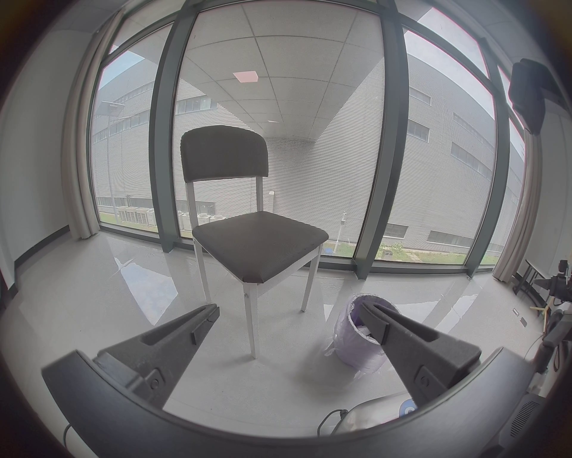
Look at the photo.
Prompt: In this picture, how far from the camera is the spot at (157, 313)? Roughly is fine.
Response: 21 inches

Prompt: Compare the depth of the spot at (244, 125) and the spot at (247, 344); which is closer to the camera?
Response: the spot at (247, 344)

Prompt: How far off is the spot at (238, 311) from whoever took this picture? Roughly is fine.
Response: 26 inches

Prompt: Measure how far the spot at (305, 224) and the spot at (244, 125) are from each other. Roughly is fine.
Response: 28 inches

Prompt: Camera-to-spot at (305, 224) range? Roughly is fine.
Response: 23 inches

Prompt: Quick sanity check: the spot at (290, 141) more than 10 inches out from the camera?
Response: yes

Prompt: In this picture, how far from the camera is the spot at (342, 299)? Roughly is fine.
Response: 32 inches

